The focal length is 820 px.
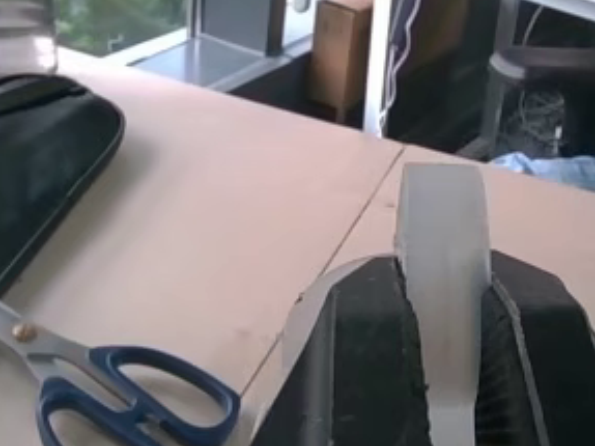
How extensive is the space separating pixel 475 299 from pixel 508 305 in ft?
0.035

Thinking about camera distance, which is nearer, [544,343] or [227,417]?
[544,343]

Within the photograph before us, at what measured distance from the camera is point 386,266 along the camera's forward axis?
0.293 ft

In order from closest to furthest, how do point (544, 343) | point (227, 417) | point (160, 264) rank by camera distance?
point (544, 343) → point (227, 417) → point (160, 264)

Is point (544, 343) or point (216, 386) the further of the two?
point (216, 386)

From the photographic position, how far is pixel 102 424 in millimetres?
358

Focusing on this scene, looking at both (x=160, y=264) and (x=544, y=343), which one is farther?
(x=160, y=264)

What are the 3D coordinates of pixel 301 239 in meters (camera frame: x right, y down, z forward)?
(0.003, 0.011, 0.521)

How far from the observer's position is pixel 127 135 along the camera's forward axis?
61.5cm

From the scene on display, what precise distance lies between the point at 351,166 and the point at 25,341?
0.296 meters

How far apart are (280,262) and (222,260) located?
0.034 metres

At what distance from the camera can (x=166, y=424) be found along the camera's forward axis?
0.361 meters

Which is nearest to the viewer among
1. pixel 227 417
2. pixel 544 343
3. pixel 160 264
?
pixel 544 343

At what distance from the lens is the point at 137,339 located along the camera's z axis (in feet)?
1.377

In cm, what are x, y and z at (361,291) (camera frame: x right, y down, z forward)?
(0.6, 0.7, 8.2)

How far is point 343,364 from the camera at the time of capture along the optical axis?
2.81 inches

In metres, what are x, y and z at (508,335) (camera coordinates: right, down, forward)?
(0.020, 0.011, 0.076)

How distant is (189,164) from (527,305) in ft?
1.706

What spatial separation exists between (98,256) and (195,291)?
64mm

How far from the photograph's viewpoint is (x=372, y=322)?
76mm

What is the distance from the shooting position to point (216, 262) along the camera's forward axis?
1.598 feet

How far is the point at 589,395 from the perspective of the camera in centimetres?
6.8
